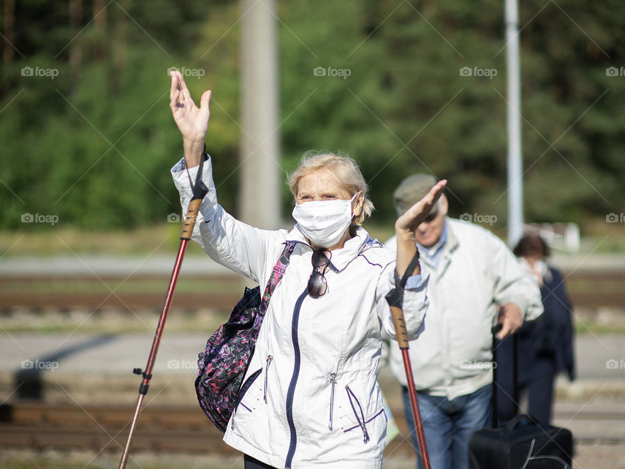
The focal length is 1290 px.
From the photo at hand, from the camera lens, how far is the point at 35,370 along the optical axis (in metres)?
14.8

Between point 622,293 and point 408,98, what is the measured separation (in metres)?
32.4

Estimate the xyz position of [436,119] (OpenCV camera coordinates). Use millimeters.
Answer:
(5289, -4913, 55416)

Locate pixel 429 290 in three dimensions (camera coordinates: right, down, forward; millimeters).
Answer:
(640, 308, 7079)

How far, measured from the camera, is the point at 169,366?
1541 centimetres

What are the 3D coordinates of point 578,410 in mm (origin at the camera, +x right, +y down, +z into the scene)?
(2668, 1766, 12973)

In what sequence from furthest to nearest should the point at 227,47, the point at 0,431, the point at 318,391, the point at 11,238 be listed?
the point at 227,47, the point at 11,238, the point at 0,431, the point at 318,391

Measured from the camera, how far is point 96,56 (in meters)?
59.7

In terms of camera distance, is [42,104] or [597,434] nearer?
[597,434]

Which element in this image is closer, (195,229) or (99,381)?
(195,229)

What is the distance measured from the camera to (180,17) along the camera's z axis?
195 ft

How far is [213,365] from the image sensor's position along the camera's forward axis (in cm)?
479

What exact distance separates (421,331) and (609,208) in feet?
182

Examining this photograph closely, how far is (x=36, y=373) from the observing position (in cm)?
1458

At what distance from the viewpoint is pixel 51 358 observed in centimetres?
1665

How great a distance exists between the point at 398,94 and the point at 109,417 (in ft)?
144

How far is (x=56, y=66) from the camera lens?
2231 inches

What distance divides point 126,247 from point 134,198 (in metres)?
7.40

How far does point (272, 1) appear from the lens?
1438cm

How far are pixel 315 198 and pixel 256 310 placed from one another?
0.55 meters

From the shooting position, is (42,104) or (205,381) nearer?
(205,381)

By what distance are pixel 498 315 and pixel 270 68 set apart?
817 cm

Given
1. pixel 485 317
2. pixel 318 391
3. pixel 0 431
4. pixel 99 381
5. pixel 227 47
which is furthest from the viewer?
pixel 227 47
